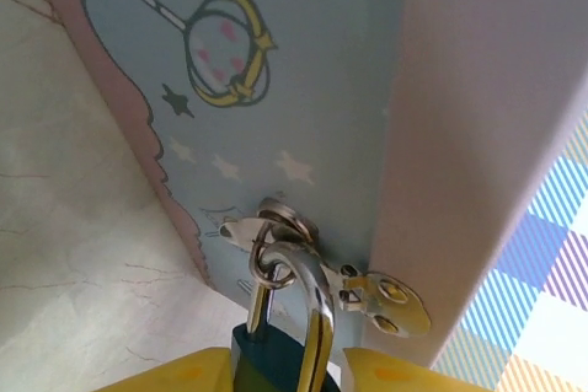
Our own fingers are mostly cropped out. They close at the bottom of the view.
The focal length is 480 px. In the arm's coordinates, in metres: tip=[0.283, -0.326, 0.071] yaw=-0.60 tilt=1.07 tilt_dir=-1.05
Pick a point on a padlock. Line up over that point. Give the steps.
Padlock: at (276, 380)
Spot straight below the gripper: (287, 373)
Error right in the picture ≈ -0.002 m
Error up in the picture ≈ 0.001 m
Picture right, in the arm's axes = (cos(yaw), sin(yaw)) = (cos(-0.60), sin(-0.60)) = (0.825, -0.565)
Picture up, in the arm's axes = (-sin(yaw), cos(yaw)) = (0.565, 0.825)
Move = error right · picture right + error up · picture up = -0.002 · (0.825, -0.565) + 0.001 · (0.565, 0.825) = (-0.001, 0.002) m
New position = tip + move = (0.283, -0.326) + (-0.001, 0.002) = (0.282, -0.324) m
Length of the move = √((-0.001)² + 0.002²) = 0.002 m
Already lined up (within 0.02 m)? 0.002 < 0.02, so yes
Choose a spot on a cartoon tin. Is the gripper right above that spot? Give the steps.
Cartoon tin: at (267, 5)
Spot straight below the gripper: (287, 373)
Error right in the picture ≈ 0.014 m (measured parallel to the ground, though from here the point appears left of the landing spot)
Error up in the picture ≈ 0.065 m
Picture right, in the arm's axes = (cos(yaw), sin(yaw)) = (cos(-0.60), sin(-0.60)) = (0.825, -0.565)
Picture up, in the arm's axes = (-sin(yaw), cos(yaw)) = (0.565, 0.825)
Move = error right · picture right + error up · picture up = 0.014 · (0.825, -0.565) + 0.065 · (0.565, 0.825) = (0.048, 0.046) m
New position = tip + move = (0.283, -0.326) + (0.048, 0.046) = (0.331, -0.280) m
Length of the move = √(0.048² + 0.046²) = 0.066 m
Lined up (within 0.02 m)? 0.066 ≥ 0.02, so no
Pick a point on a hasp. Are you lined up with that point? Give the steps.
Hasp: at (383, 301)
Spot straight below the gripper: (287, 373)
Error right in the picture ≈ 0.020 m
Error up in the picture ≈ 0.006 m
Picture right, in the arm's axes = (cos(yaw), sin(yaw)) = (cos(-0.60), sin(-0.60)) = (0.825, -0.565)
Picture up, in the arm's axes = (-sin(yaw), cos(yaw)) = (0.565, 0.825)
Move = error right · picture right + error up · picture up = 0.020 · (0.825, -0.565) + 0.006 · (0.565, 0.825) = (0.020, -0.006) m
New position = tip + move = (0.283, -0.326) + (0.020, -0.006) = (0.303, -0.332) m
Length of the move = √(0.020² + (-0.006)²) = 0.021 m
Lined up (within 0.02 m)? 0.021 ≥ 0.02, so no
